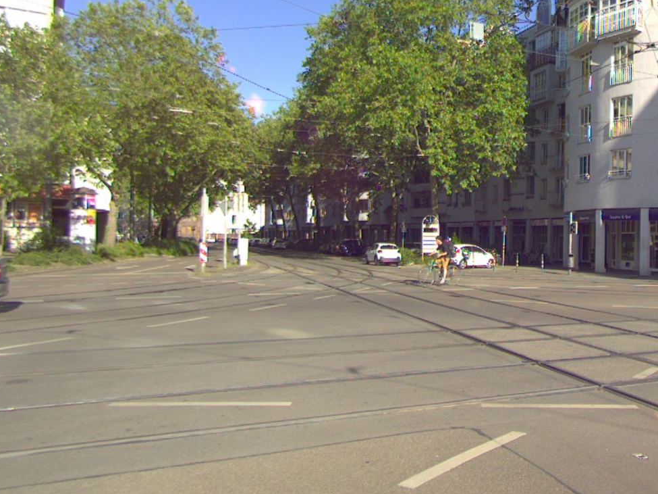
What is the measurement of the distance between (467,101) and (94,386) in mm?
41947

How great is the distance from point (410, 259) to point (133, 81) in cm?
2055

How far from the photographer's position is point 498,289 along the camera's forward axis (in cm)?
2066

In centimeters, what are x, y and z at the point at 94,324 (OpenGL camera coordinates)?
(-467, -151, -1468)

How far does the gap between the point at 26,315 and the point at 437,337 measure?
7799mm

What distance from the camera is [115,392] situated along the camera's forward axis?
8.45 meters

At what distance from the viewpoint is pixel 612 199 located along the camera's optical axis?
112ft

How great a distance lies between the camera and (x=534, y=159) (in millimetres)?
52803

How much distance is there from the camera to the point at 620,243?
38.4 meters

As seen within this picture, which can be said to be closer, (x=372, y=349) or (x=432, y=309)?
(x=372, y=349)

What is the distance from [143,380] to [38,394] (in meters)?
1.14

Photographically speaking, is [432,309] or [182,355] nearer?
[182,355]

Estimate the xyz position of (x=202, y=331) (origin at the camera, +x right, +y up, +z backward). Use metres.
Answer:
(-2.32, -1.53, -13.24)

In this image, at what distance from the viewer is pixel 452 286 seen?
22.2m

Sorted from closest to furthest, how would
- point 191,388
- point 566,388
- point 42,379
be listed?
point 566,388 → point 191,388 → point 42,379

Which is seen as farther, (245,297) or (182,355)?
(245,297)

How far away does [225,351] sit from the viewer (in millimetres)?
11084

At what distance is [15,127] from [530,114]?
102 ft

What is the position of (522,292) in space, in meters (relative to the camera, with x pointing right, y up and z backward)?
(5.84, -1.34, -19.43)

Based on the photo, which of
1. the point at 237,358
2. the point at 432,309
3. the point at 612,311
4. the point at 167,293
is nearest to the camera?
the point at 237,358

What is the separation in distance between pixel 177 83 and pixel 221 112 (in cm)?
436

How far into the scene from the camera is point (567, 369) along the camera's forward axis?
28.3 ft

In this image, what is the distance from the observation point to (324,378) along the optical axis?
8.78 metres
